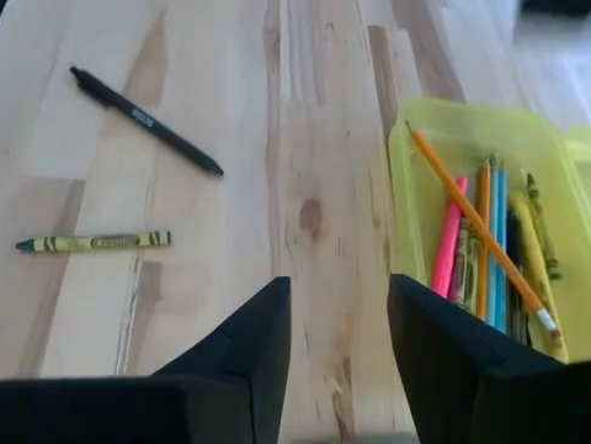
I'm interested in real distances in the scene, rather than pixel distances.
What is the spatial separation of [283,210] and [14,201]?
177 millimetres

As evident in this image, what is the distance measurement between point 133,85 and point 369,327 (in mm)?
256

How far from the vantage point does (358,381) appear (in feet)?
0.807

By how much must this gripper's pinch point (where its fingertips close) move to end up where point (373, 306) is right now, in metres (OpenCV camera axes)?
(0.041, 0.038, 0.161)

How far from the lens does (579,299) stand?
0.287 m

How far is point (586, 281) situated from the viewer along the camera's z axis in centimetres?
28.8

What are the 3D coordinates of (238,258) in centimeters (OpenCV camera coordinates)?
(-3.8, 2.4, 26.8)

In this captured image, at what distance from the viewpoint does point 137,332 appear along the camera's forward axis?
0.237 metres

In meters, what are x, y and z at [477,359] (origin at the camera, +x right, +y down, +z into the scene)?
(0.028, 0.021, 0.060)

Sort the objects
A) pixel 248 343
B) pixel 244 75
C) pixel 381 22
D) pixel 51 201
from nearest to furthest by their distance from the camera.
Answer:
pixel 248 343, pixel 51 201, pixel 244 75, pixel 381 22

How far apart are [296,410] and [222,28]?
1.047 feet

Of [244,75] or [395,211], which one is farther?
[244,75]

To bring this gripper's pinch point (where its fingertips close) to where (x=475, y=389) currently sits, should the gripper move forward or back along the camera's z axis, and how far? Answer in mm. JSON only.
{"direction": "back", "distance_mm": 50}

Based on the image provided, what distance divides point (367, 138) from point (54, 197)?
236 millimetres

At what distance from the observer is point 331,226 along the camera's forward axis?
291mm

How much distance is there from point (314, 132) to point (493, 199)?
153 millimetres

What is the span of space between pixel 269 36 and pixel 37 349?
30.7 centimetres

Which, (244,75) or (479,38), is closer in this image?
(244,75)

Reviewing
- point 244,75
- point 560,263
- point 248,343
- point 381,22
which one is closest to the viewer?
point 248,343

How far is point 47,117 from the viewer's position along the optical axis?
0.290 meters

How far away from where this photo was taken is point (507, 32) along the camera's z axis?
0.436 m

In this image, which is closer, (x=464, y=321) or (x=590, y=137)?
(x=464, y=321)

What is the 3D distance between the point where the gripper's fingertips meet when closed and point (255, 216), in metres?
0.181

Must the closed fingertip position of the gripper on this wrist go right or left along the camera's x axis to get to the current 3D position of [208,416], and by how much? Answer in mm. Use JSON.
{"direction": "left", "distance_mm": 21}

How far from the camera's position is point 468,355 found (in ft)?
0.202

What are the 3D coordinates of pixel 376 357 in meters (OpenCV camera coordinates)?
(0.052, 0.087, 0.254)

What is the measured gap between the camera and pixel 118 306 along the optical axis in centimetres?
24.1
